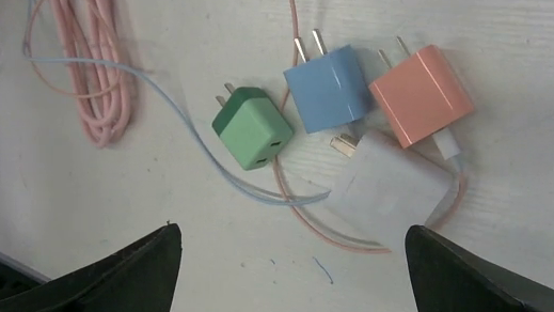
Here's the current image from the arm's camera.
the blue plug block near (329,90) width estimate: 1.7 inches
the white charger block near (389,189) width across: 2.2 inches
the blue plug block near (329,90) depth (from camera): 9.7 inches
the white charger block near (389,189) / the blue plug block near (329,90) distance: 2.6 inches
